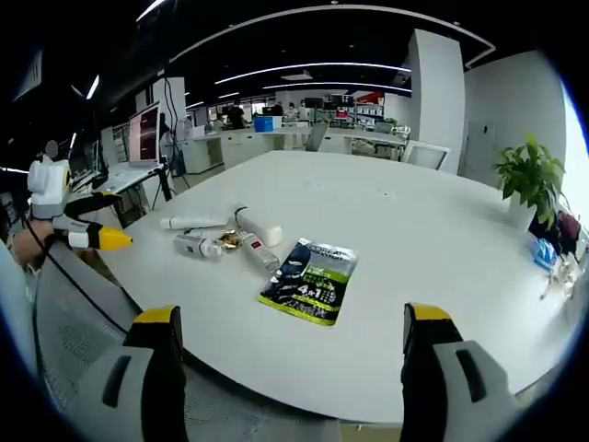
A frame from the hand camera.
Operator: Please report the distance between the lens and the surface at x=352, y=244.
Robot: I'd say 360 mm.
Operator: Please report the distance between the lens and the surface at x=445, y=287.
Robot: I'd say 237 mm.
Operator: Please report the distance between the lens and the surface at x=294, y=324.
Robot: I'd say 224 mm.
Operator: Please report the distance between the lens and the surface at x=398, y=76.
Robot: I'd say 3702 mm.
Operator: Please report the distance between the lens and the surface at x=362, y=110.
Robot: I'd say 4541 mm.
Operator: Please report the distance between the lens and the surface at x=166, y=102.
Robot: I'd say 3013 mm.
